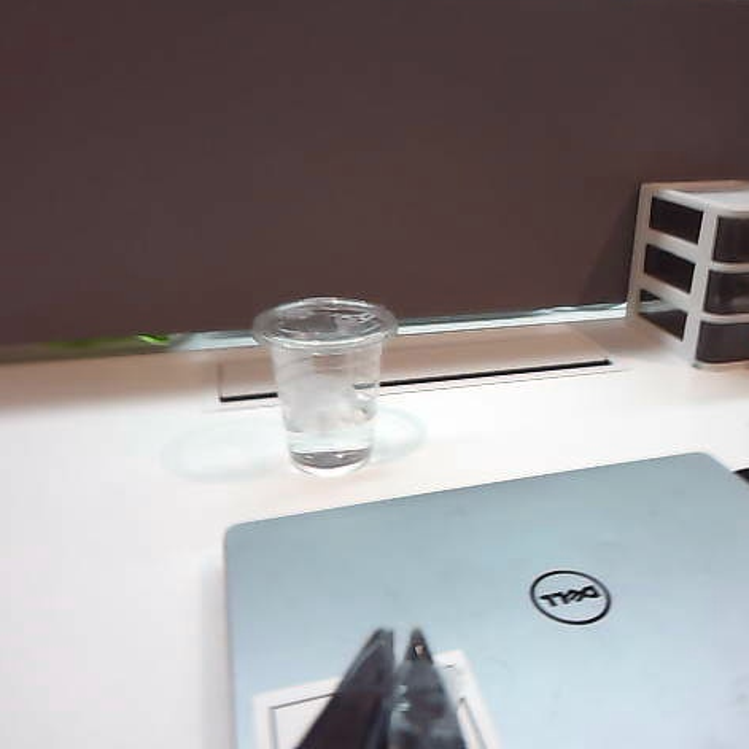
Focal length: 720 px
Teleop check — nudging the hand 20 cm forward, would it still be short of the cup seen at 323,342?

yes

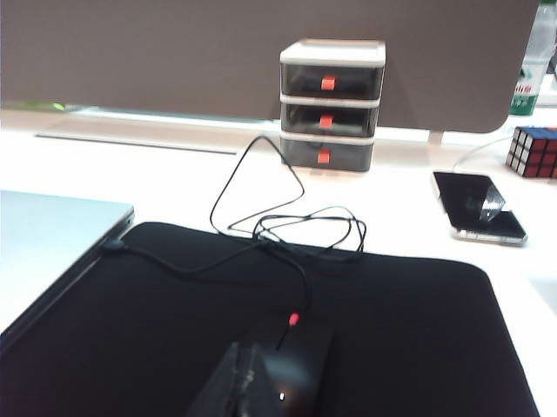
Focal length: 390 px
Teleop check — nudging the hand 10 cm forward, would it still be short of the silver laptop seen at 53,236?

yes

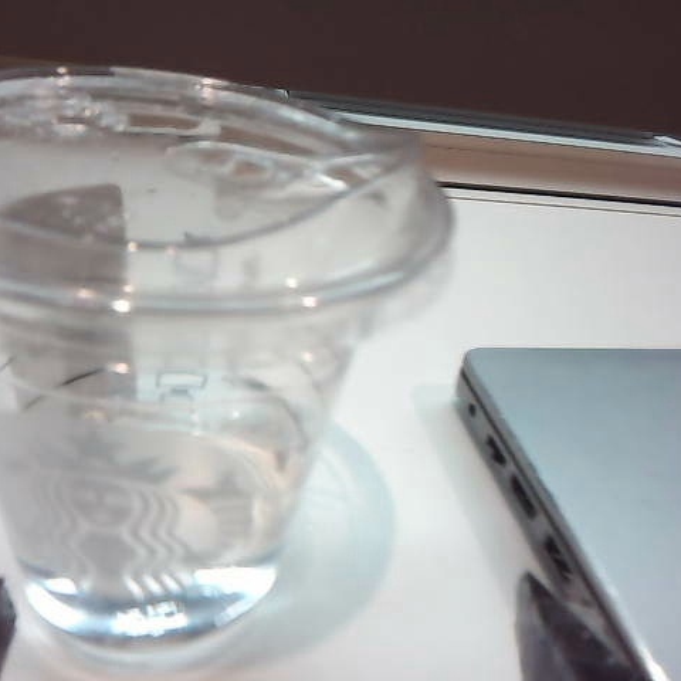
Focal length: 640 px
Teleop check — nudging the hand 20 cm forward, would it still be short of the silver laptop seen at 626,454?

no

